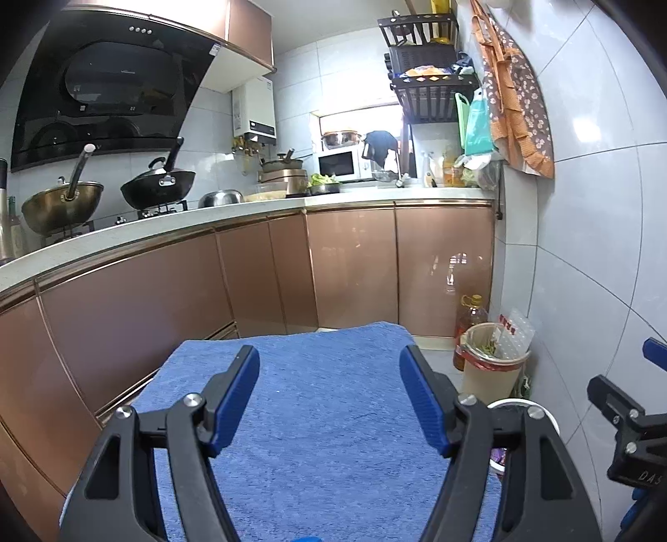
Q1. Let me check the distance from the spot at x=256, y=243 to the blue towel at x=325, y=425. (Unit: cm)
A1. The distance is about 74.4 cm.

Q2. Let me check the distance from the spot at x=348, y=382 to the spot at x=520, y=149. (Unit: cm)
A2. The distance is about 88.0 cm.

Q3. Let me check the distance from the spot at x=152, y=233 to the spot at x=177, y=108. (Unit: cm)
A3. The distance is about 81.4 cm.

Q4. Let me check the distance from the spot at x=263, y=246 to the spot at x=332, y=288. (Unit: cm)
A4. The distance is about 48.4 cm.

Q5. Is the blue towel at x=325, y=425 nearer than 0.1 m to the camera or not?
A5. No

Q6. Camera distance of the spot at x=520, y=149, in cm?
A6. About 59.7 cm from the camera.

